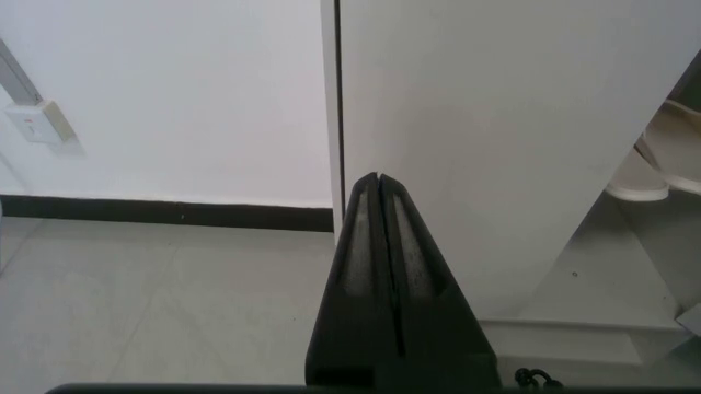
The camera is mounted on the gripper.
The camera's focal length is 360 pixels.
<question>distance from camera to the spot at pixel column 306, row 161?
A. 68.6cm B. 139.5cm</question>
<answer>A. 68.6cm</answer>
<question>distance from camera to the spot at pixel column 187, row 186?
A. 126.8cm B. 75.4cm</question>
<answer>B. 75.4cm</answer>
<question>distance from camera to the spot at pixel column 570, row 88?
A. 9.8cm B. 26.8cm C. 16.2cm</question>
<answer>B. 26.8cm</answer>
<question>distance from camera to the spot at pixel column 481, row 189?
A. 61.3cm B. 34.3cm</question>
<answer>B. 34.3cm</answer>
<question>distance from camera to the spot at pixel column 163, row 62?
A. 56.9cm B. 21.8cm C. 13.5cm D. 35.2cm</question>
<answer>A. 56.9cm</answer>
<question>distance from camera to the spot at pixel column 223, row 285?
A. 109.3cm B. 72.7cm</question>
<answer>B. 72.7cm</answer>
